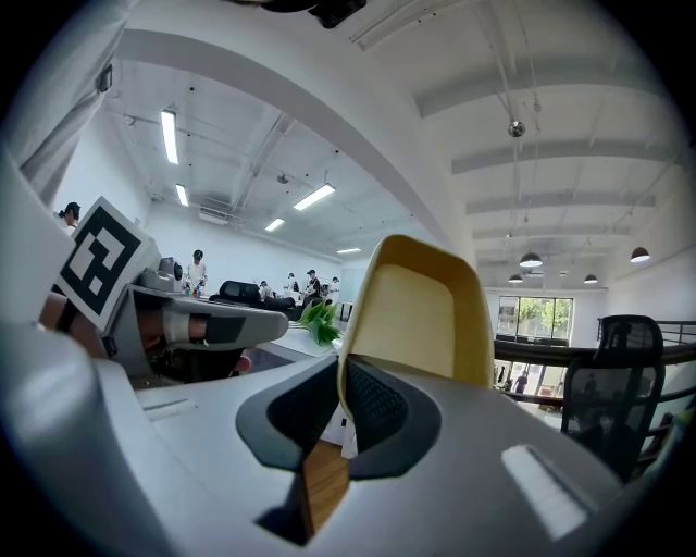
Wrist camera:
Operator: camera to pixel (218,220) longer than camera to the container at (420,316)? Answer yes or no.
Robot: yes
Operator: Which has the larger depth value, pixel (230,269) or pixel (385,322)? Reply in plain English.
Robot: That would be pixel (230,269).
Operator: Tell me how far into the scene pixel (393,131) sits, measured from the camera. Give it in inches. Roughly is fine. Reply in plain English.
Robot: Close to 48 in.
Operator: Quick check: how far is the container at (420,316) from pixel (230,269)? Give it in inches. Roughly is fine. Reply in plain English.
Robot: Roughly 237 in in a straight line.
Operator: checking depth order, pixel (296,195) or pixel (407,242) nearer the camera? Reply in plain English.
Robot: Pixel (407,242) is in front.
Operator: what is distance between pixel (385,322) and pixel (393,131)
Give it in inches. Roughly is fine. Reply in plain English.
Robot: The distance is about 71 in.
Operator: If I'm looking through this camera, how far away is pixel (484,338)? Give it in inches. Roughly is fine. Reply in plain English.
Robot: 5 in or so.
Operator: How much is the distance from pixel (218,220) to pixel (296,195)? Give it in inches. Roughly is fine. Reply in plain English.
Robot: roughly 113 in
